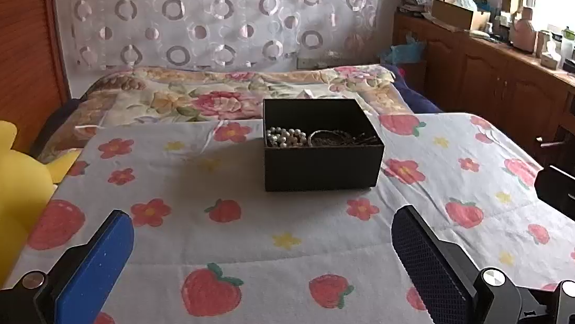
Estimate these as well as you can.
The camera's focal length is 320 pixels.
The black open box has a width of 13.5 cm.
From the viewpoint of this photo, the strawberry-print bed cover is 26.9 cm away.
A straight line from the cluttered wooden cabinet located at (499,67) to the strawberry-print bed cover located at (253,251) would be 159.3 cm long.
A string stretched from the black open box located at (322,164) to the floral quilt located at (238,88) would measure 104.9 cm.
